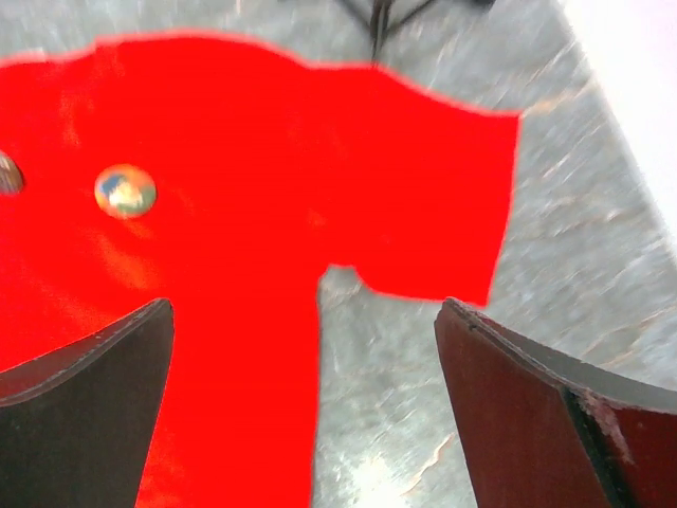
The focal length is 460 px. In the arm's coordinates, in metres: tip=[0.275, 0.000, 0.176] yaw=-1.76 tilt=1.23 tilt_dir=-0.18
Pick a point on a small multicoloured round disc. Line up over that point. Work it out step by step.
Small multicoloured round disc: at (125, 185)
Spot straight below the gripper: (318, 363)
Error right in the image ≈ -0.144 m
Error up in the image ≈ 0.132 m
Image right, in the arm's axes = (cos(yaw), sin(yaw)) = (cos(-1.76), sin(-1.76)) = (-0.188, -0.982)
Image up, in the arm's axes = (-sin(yaw), cos(yaw)) = (0.982, -0.188)
Move = error right * image right + error up * image up = -0.144 * (-0.188, -0.982) + 0.132 * (0.982, -0.188) = (0.157, 0.117) m
Target = tip + move = (0.275, 0.000) + (0.157, 0.117) = (0.432, 0.117) m
Distance to move = sqrt(0.157^2 + 0.117^2) = 0.196 m
Lined up already (within 0.02 m)? 0.196 >= 0.02, so no
